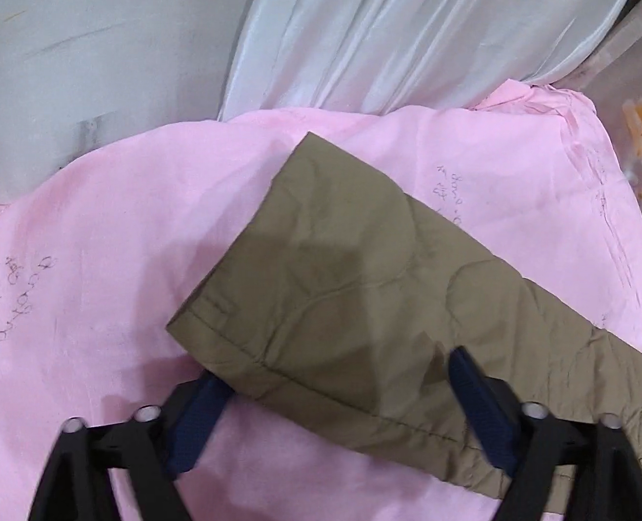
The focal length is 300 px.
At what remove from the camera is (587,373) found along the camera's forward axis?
0.461 ft

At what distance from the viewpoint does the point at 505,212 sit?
8.07 inches

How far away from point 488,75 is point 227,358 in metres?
0.353

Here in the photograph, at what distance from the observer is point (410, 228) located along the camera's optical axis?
0.149 m

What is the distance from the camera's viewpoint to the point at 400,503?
0.309ft

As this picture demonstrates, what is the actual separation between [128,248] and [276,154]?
0.103 meters

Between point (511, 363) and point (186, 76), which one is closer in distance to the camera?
point (511, 363)

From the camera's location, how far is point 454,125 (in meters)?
0.230

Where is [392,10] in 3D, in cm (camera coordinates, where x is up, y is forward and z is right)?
(17.1, 14.8, 4.5)

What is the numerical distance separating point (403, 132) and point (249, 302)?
16.6 cm

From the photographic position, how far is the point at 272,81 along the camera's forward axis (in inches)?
6.98

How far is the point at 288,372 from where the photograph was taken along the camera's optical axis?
0.106m

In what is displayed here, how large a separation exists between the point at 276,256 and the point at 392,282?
52mm

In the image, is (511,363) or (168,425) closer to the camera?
(168,425)

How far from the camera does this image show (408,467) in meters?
0.099

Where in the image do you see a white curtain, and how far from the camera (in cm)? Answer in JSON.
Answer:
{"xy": [389, 34], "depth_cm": 16.7}

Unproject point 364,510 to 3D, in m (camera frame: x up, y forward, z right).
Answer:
(-0.103, 0.091, 0.016)

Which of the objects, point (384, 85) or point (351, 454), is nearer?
point (351, 454)
